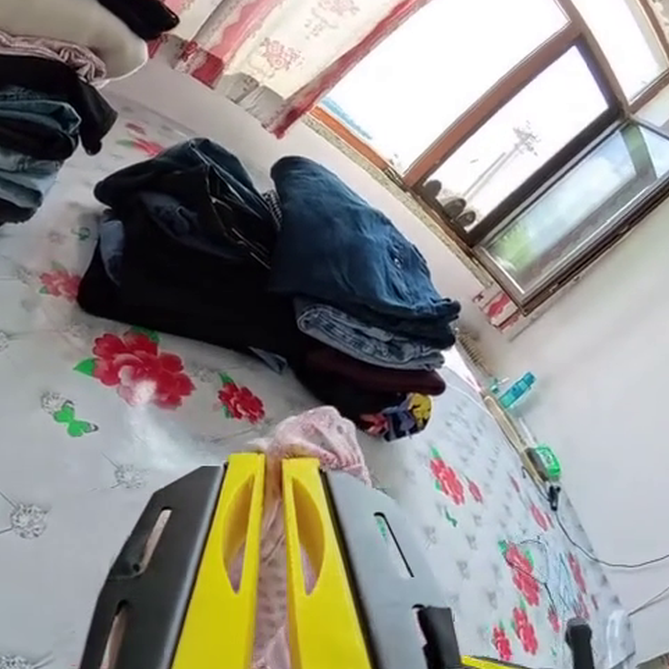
I'd like the distance from the camera to point column 417, row 196.
Answer: about 78.8 in
Which of point column 520, row 477 or point column 145, row 294 is the shorter distance from the camera?
Answer: point column 145, row 294
How much distance separates the camera from point column 543, row 191?
Answer: about 79.1 in
Point column 25, row 348: more than 20 in from the lens or not?
Answer: no
As seen in the photo, which lies farther from the camera: point column 107, row 118 or point column 178, row 623?
Answer: point column 107, row 118
Give an estimate of the distance between point column 520, row 477 and point column 178, row 623.
Answer: about 61.4 in
